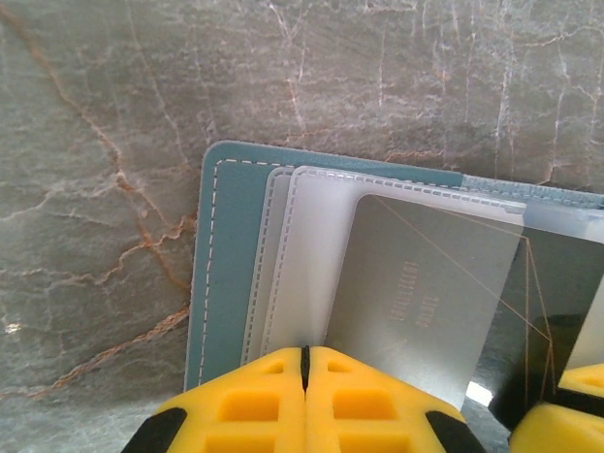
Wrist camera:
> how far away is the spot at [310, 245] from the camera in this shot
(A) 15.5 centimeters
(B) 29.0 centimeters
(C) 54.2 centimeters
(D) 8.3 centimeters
(D) 8.3 centimeters
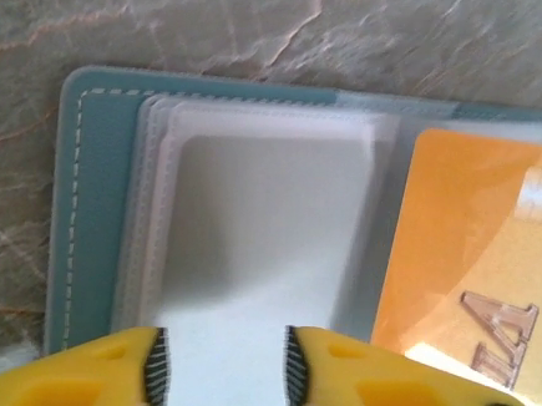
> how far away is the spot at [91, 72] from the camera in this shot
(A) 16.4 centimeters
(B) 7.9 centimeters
(B) 7.9 centimeters
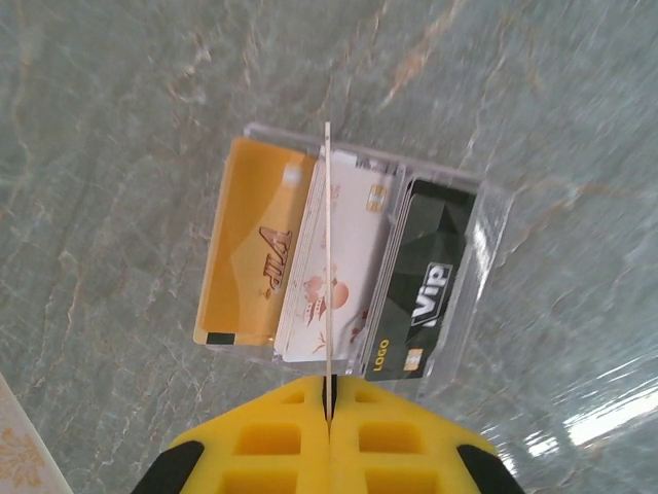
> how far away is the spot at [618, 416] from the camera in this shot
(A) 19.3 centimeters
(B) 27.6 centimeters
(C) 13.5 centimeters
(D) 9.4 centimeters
(A) 19.3 centimeters
